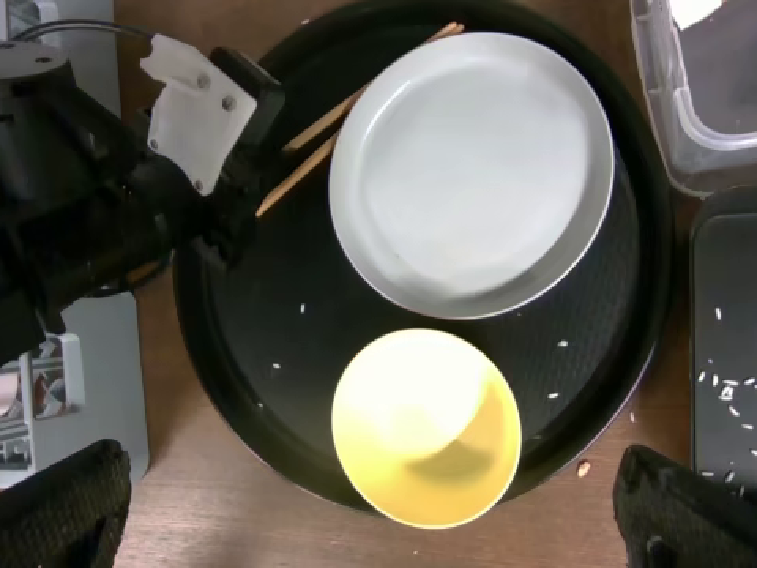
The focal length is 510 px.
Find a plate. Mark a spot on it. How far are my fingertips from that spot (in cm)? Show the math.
Where the fingertips would meet: pixel (368, 470), depth ≈ 9.5 cm
Plate: pixel (470, 179), depth ≈ 34.9 cm
Ahead = object depth − fingertip depth = 34.9 − 9.5 = 25.4 cm
Right of the fingertips ≈ 6.9 cm
Down from the fingertips ≈ -10.5 cm
Distance = √(ahead² + right² + down²) = √(25.4² + 6.9² + (-10.5)²) = 28.3 cm
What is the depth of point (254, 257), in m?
0.418
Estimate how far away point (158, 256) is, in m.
0.297
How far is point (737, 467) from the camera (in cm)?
28.8
